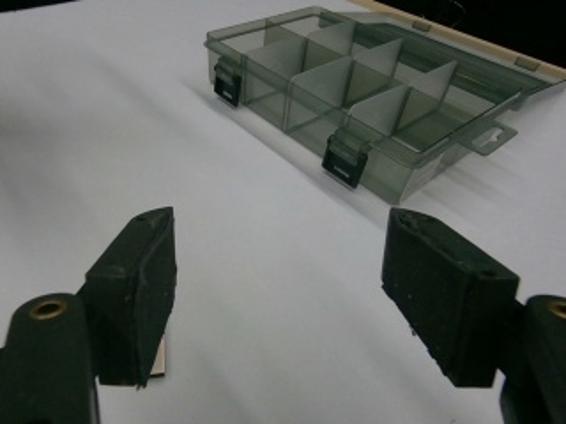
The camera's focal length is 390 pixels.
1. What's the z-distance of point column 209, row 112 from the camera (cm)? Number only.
29.2
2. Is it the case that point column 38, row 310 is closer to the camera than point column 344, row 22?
yes
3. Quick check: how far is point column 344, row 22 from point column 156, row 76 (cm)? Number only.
16.8
